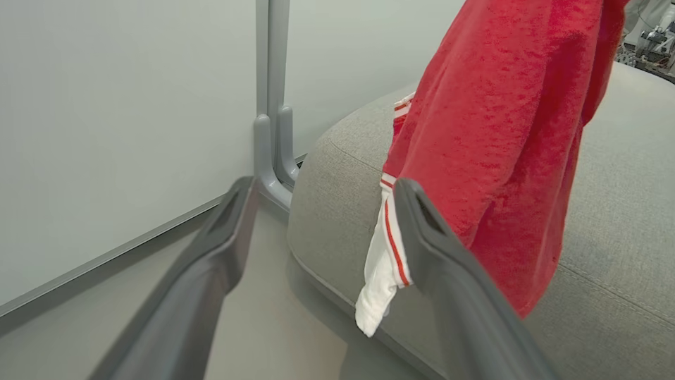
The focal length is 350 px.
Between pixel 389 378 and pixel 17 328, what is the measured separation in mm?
570

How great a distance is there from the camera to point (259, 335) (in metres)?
0.555

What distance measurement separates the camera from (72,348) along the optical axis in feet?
1.581

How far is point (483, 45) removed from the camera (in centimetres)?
17.7

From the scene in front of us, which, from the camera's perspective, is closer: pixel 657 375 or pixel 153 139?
pixel 657 375

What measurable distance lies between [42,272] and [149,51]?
361 millimetres

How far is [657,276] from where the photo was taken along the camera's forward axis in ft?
1.052

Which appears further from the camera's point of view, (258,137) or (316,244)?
(258,137)

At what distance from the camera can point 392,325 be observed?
46.2 cm

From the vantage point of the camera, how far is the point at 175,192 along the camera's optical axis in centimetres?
60.8

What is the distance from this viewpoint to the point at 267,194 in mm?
754

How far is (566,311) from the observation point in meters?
0.331

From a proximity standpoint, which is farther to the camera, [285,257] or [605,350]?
[285,257]

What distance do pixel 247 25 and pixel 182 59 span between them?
134mm

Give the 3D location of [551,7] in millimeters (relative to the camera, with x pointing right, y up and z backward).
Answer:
(105, 89, -168)

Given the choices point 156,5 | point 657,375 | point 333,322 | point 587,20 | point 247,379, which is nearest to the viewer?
point 587,20

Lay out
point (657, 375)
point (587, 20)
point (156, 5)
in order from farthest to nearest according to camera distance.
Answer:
point (156, 5)
point (657, 375)
point (587, 20)

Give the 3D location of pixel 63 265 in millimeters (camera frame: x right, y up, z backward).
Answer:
(-419, -117, -501)

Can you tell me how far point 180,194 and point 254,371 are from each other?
12.80 inches

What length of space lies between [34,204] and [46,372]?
9.31 inches

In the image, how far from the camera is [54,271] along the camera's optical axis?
0.494 metres

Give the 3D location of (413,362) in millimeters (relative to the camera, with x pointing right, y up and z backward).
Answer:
(103, -235, -490)

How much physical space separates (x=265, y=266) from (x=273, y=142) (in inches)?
10.26
